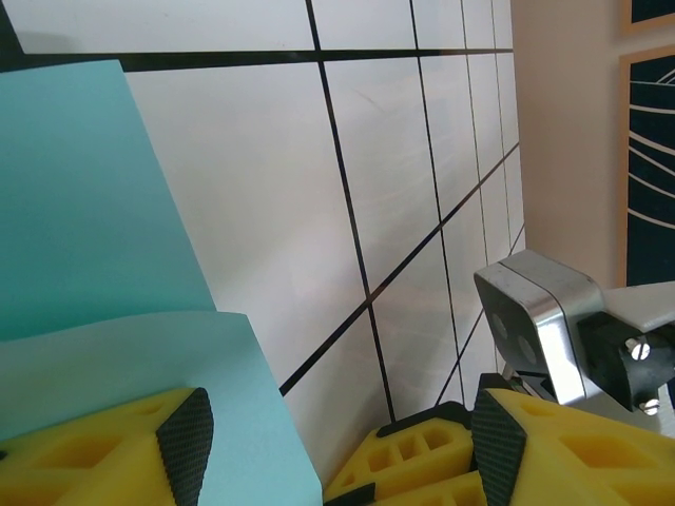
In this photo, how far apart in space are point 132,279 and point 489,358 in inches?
13.62

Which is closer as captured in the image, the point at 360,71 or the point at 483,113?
the point at 360,71

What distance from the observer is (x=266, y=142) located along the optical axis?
12.8 centimetres

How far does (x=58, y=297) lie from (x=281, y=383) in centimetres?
7.5

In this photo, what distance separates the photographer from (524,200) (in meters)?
0.57

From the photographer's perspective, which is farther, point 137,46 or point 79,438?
point 137,46

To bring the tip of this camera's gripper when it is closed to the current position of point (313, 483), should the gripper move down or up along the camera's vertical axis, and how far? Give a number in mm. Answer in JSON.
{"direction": "down", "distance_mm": 45}

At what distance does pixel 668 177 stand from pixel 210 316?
0.58m

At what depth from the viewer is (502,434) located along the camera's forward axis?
0.08 meters

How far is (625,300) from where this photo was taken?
0.400 feet

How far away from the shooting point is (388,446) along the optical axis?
0.545 ft

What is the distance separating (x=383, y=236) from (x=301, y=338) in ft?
0.23

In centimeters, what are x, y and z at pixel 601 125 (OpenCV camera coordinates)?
(32.0, -15.6, 49.6)

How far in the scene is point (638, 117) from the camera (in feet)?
1.57

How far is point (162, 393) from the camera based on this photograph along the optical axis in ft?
0.28

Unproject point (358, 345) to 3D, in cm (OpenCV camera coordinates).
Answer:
(0.9, 3.8, 17.6)

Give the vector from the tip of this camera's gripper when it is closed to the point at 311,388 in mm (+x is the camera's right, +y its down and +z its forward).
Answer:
(-10, 13, 55)

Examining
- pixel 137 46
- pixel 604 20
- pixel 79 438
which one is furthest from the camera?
pixel 604 20

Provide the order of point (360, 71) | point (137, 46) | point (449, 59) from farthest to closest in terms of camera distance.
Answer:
point (449, 59) > point (360, 71) > point (137, 46)

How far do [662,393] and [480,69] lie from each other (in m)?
0.29

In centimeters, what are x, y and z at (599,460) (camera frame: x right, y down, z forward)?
(4.6, 3.5, 7.1)

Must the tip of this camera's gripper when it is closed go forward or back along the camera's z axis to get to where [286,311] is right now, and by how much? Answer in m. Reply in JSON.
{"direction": "forward", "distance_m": 0.043}

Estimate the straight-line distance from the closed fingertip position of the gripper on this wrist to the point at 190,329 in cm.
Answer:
4.0

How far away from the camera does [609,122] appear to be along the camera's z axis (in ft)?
1.61

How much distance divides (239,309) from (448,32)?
0.24m

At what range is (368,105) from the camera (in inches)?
7.18

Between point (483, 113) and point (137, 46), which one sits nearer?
point (137, 46)
